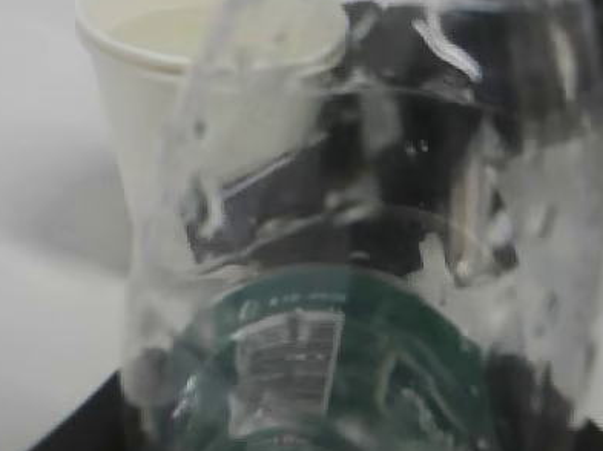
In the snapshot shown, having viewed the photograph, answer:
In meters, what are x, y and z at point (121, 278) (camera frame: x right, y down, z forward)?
(-0.060, 0.018, 0.255)

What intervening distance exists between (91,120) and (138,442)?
0.26m

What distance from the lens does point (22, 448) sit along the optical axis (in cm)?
20.3

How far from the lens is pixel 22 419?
210 millimetres

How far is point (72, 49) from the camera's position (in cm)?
38.3

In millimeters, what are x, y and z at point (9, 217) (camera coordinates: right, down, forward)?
(-105, -3, 276)

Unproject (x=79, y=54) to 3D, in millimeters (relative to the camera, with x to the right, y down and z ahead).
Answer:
(-112, -86, 379)

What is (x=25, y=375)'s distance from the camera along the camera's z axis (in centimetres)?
22.1

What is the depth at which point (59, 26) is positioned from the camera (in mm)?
403

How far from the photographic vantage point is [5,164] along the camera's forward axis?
11.85 inches

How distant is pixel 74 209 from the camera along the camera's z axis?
282mm

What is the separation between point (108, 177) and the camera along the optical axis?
0.30 m

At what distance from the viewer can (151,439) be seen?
106 millimetres
